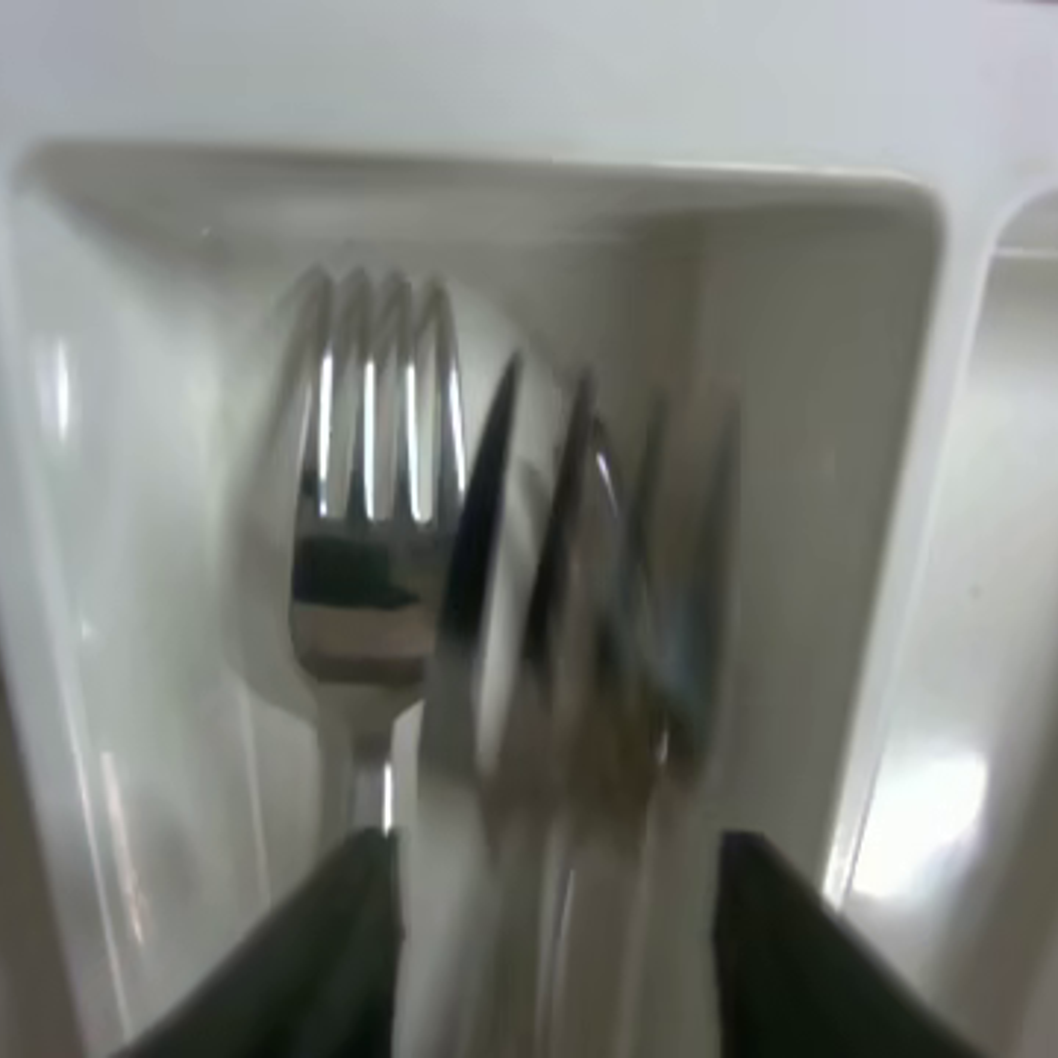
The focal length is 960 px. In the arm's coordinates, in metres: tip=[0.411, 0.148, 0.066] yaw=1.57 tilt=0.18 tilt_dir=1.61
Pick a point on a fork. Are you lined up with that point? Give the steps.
Fork: at (371, 542)
Where the gripper would land: (475, 586)
Gap right in the image ≈ -0.015 m
Gap up in the image ≈ 0.009 m
Image right, in the arm's axes = (cos(yaw), sin(yaw)) = (cos(1.57), sin(1.57)) = (0.001, 1.000)
Image up, in the arm's axes = (-sin(yaw), cos(yaw)) = (-1.000, 0.001)
Move = gap right · image right + gap up · image up = -0.015 · (0.001, 1.000) + 0.009 · (-1.000, 0.001) = (-0.009, -0.015) m
Target = tip + move = (0.411, 0.148) + (-0.009, -0.015) = (0.402, 0.133) m
Length of the move = √((-0.009)² + (-0.015)²) = 0.017 m
Lined up (within 0.02 m)? 0.017 < 0.02, so yes
